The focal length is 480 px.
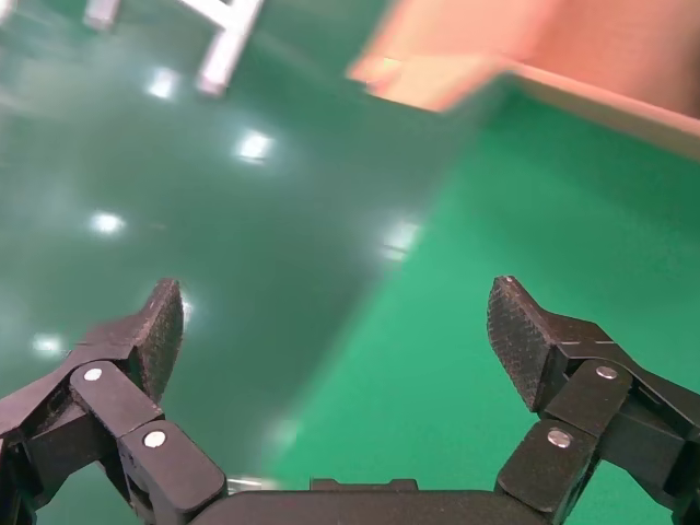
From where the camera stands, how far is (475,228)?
12.28 inches

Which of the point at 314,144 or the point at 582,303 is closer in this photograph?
the point at 582,303

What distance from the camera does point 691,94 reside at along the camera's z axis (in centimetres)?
26.1

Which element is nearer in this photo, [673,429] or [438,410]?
[673,429]

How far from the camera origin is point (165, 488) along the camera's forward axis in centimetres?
7.4

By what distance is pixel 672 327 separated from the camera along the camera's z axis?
256 millimetres

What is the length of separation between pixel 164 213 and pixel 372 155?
248 millimetres

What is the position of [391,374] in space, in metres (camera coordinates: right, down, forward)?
(0.028, 0.078, 0.332)

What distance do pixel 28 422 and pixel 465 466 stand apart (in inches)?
10.44

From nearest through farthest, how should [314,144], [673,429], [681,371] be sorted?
[673,429] < [681,371] < [314,144]

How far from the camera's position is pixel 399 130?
1.155ft

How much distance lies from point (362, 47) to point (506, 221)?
0.606 ft

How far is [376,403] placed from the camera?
334 mm

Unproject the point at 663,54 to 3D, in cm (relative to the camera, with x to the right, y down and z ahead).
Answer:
(16.6, -11.1, 27.0)

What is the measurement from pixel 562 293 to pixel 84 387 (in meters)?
0.256

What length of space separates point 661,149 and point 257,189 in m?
0.293

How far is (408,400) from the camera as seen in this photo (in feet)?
1.057

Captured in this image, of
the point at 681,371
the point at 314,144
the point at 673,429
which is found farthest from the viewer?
the point at 314,144

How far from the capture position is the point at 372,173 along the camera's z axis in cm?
36.1

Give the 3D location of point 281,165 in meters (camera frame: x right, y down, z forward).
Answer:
(-0.060, -0.084, 0.410)

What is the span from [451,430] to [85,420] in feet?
0.829

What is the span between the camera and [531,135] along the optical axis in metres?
0.299

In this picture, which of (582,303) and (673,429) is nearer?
(673,429)
